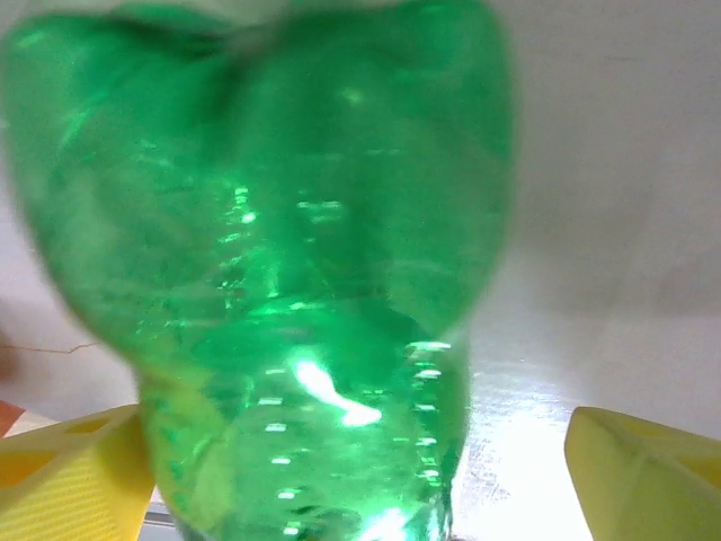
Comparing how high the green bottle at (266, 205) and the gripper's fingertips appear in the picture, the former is higher.
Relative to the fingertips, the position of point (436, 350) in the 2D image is higher.
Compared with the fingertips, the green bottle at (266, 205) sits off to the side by 0.6 in to the left.
